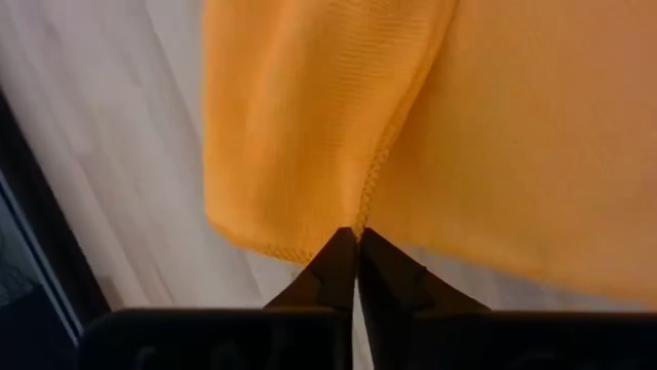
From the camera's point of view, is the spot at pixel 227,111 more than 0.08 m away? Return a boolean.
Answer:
true
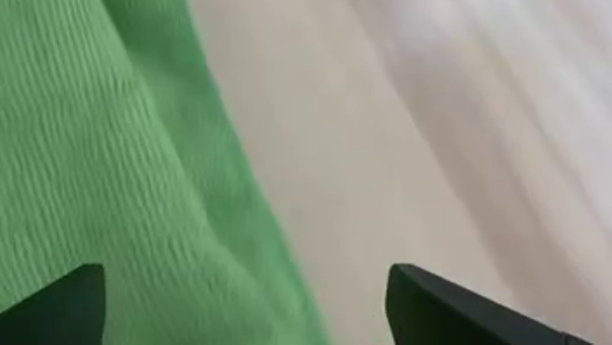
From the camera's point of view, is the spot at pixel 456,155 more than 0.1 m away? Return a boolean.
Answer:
true
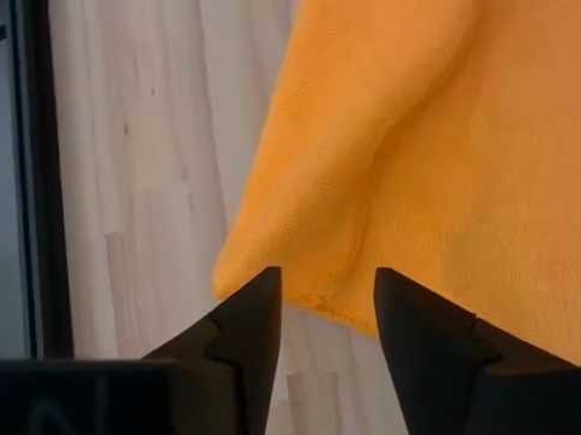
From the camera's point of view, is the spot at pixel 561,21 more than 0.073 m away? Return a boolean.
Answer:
true
